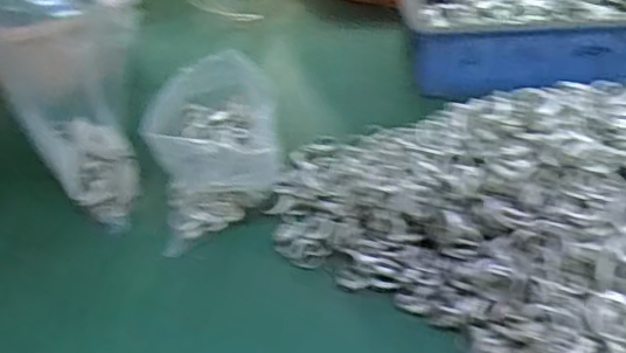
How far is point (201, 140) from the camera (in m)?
0.430
